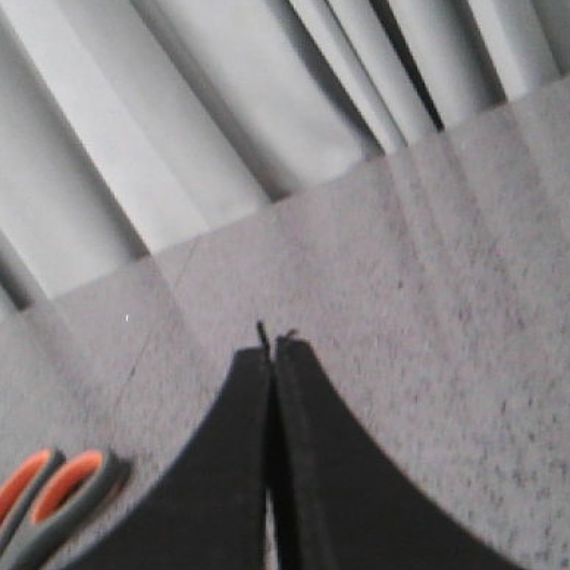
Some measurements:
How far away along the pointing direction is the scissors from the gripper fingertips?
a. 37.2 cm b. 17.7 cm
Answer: b
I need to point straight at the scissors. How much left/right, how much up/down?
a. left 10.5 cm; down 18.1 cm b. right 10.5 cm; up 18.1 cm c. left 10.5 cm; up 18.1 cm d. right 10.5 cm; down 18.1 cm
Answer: a
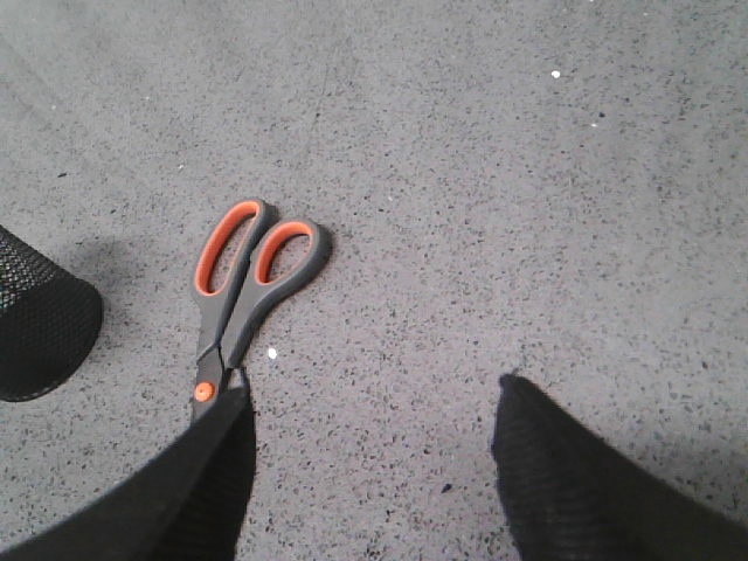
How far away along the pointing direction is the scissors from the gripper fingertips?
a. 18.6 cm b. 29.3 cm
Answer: a
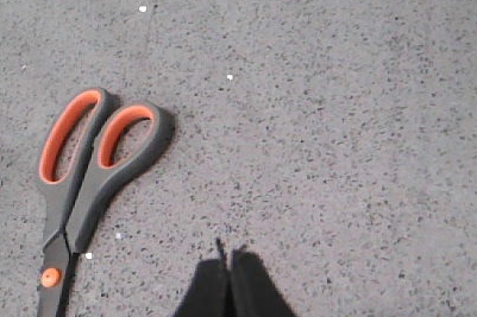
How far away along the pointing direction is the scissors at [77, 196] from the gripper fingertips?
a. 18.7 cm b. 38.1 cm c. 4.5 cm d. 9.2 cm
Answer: a
